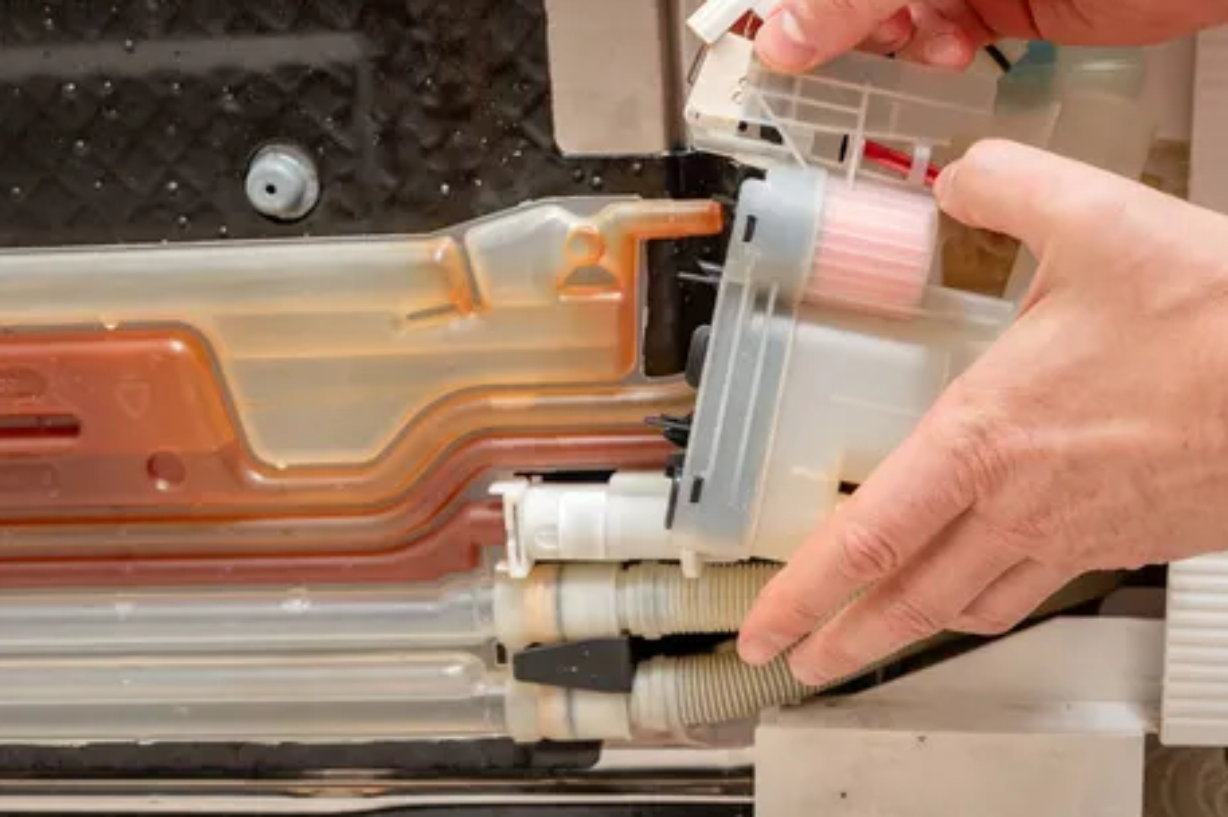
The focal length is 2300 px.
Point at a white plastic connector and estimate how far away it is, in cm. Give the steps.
Pixel: (587, 520)
Edge pixels: (506, 525), (667, 514)
Size in the image = √((667 - 506)² + (525 - 514)²) = 161 px
Real size ≈ 4.2 cm
Depth = focal length · real size / size in the image = 2300 · 4.2 / 161 = 60.0 cm
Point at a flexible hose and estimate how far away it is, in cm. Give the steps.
Pixel: (624, 600)
Edge pixels: (495, 611), (761, 589)
Size in the image = √((761 - 495)² + (611 - 589)²) = 267 px
Real size ≈ 7.0 cm
Depth = focal length · real size / size in the image = 2300 · 7.0 / 267 = 60.3 cm
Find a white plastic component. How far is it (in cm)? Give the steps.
Pixel: (807, 377)
Edge pixels: (729, 557), (906, 194)
Size in the image = √((906 - 729)² + (557 - 194)²) = 404 px
Real size ≈ 9.8 cm
Depth = focal length · real size / size in the image = 2300 · 9.8 / 404 = 55.8 cm
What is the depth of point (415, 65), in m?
0.580
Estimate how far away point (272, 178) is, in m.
0.588
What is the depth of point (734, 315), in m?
0.554
